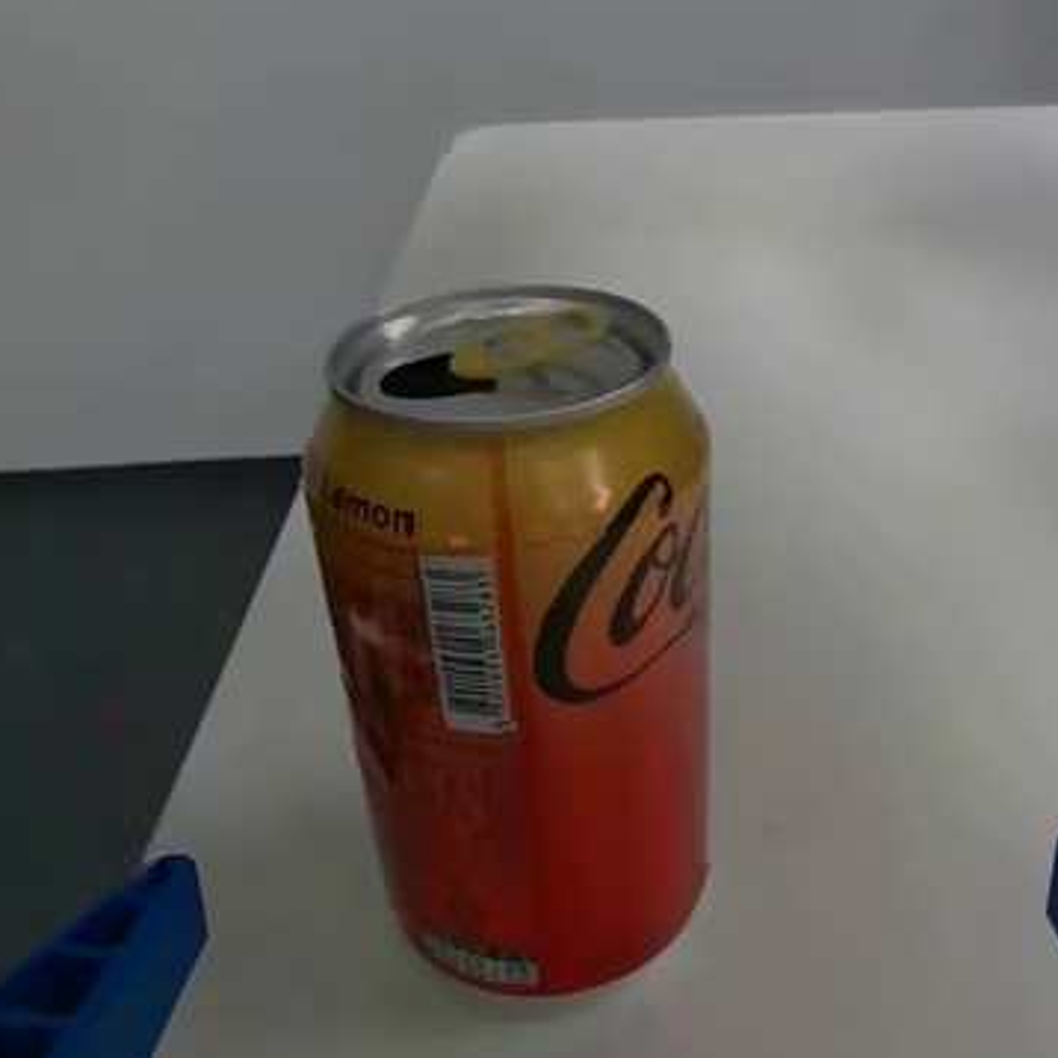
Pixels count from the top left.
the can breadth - 0.061m
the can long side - 0.128m
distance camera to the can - 0.173m
